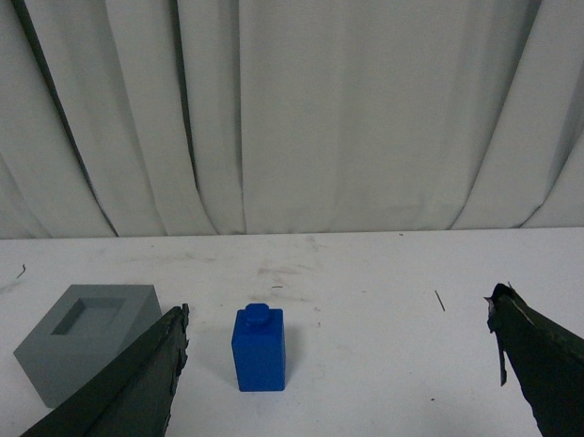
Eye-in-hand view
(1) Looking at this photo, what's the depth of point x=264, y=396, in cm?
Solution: 36.0 cm, roughly.
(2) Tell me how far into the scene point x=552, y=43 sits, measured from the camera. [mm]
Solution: Looks like 430 mm.
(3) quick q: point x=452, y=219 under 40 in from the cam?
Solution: Yep.
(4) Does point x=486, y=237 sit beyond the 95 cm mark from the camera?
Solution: Nope.
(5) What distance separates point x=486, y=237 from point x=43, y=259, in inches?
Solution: Best guess: 27.5 in.
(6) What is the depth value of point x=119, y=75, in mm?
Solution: Looks like 470 mm.
